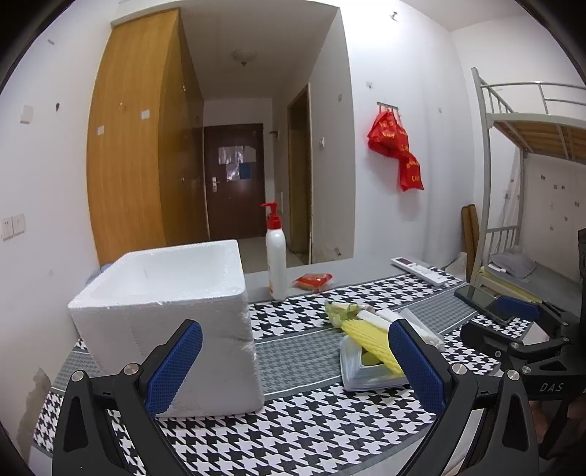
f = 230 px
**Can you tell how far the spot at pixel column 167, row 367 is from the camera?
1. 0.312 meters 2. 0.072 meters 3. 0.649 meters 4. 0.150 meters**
2

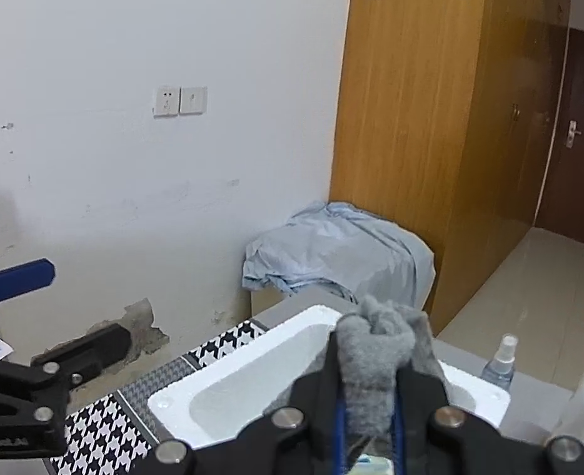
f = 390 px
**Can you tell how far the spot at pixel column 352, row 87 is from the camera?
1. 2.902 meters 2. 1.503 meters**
2

